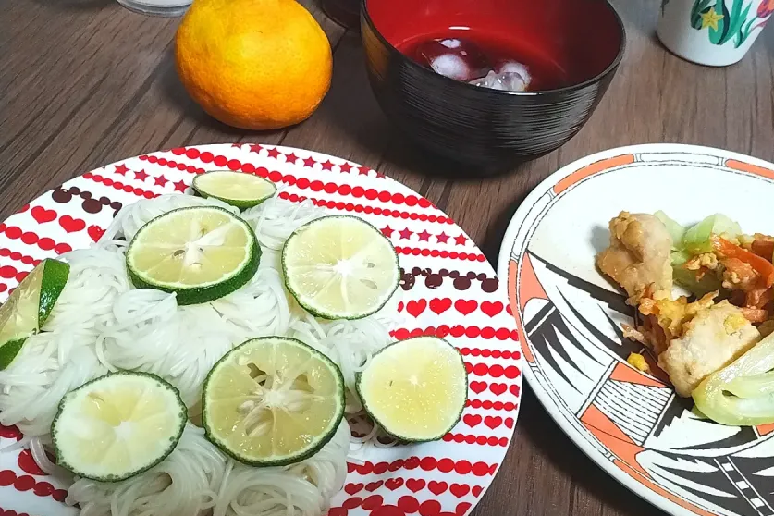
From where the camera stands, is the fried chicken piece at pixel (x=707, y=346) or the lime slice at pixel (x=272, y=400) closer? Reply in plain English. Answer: Of the two, the fried chicken piece at pixel (x=707, y=346) and the lime slice at pixel (x=272, y=400), the one nearest the camera is the lime slice.
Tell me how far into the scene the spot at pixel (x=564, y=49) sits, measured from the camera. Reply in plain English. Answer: Along the camera's viewing axis, the spot at pixel (x=564, y=49) is 42.4 cm out.
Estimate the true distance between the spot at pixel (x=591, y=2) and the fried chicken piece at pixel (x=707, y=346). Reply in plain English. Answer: A straight line from the spot at pixel (x=591, y=2) to the fried chicken piece at pixel (x=707, y=346) would be 17.3 cm long.
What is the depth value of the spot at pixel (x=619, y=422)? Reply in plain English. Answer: From the viewpoint of this photo, the spot at pixel (x=619, y=422) is 33.6 cm away.
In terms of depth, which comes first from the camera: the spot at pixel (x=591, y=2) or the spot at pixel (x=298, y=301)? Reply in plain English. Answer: Of the spot at pixel (x=591, y=2) and the spot at pixel (x=298, y=301), the lower depth value goes to the spot at pixel (x=298, y=301).
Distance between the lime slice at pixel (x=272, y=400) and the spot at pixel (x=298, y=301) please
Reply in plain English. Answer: Measured in 3D, the distance from the lime slice at pixel (x=272, y=400) to the spot at pixel (x=298, y=301) is 4.8 cm.
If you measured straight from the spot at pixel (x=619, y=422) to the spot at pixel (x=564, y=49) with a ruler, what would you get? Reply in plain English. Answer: A string stretched from the spot at pixel (x=619, y=422) to the spot at pixel (x=564, y=49) would measure 19.3 cm.
